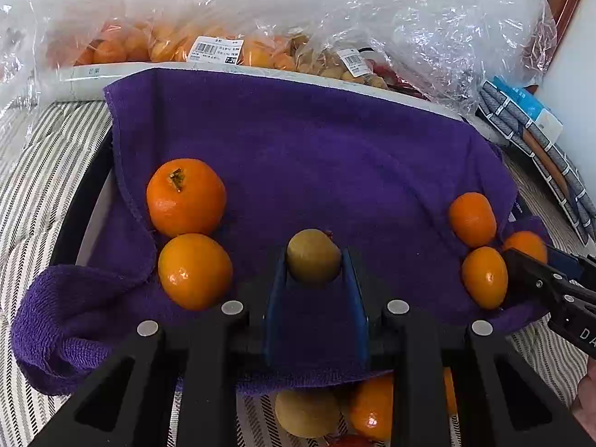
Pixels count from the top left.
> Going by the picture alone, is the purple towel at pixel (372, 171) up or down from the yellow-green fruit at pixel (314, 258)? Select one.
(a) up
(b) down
a
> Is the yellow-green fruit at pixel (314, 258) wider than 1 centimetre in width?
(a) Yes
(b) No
a
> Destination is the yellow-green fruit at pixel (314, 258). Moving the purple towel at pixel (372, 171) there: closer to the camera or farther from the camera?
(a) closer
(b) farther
a
